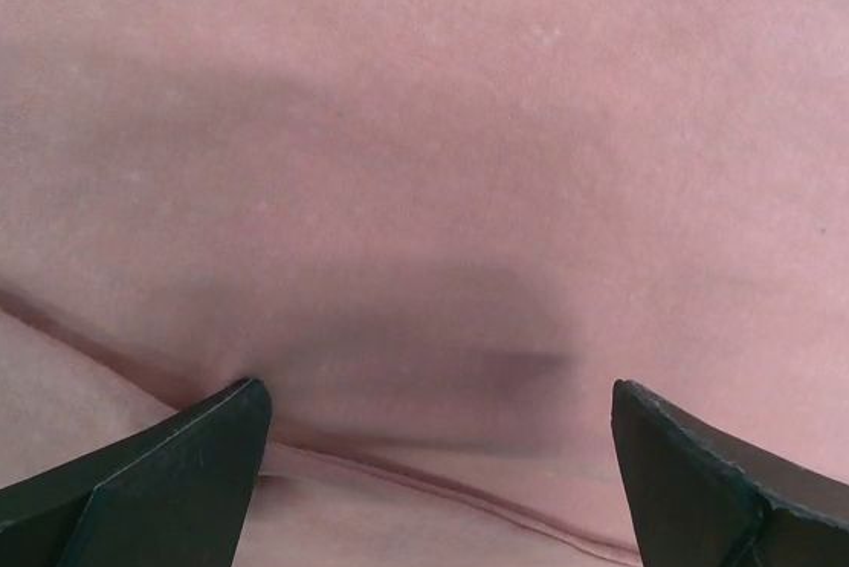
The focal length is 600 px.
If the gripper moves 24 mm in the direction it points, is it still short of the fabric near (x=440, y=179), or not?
yep
